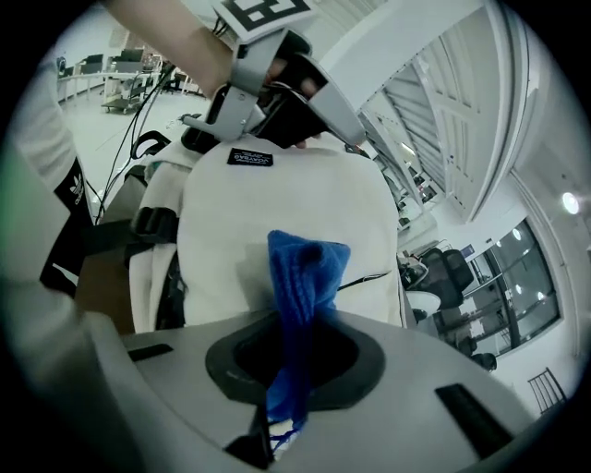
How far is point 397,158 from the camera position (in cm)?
80.1

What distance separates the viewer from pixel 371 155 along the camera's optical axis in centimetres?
546.9

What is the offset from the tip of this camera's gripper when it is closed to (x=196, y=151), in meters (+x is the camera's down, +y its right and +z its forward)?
(-0.155, -0.116, 0.021)

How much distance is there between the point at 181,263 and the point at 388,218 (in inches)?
8.89

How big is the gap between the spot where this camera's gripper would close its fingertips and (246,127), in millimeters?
165

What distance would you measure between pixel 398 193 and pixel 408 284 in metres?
1.038

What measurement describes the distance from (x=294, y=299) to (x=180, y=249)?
0.087 m

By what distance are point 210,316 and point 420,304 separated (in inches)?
37.16

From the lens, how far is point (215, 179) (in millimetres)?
102

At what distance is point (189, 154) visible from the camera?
0.399 feet

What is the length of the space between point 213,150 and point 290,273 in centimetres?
13.2

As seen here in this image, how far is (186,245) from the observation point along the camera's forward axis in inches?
3.32

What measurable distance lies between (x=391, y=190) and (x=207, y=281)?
1.731 meters

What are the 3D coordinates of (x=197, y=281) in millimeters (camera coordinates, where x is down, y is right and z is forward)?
(31, -71, 81)

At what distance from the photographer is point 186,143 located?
0.379 ft

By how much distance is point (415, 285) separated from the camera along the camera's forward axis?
850 millimetres

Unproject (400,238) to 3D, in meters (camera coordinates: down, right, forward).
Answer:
(0.052, 3.529, 4.251)

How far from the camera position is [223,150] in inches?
4.34

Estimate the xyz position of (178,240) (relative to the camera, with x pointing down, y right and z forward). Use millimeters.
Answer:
(2, -89, 83)

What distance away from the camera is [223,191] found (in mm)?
103
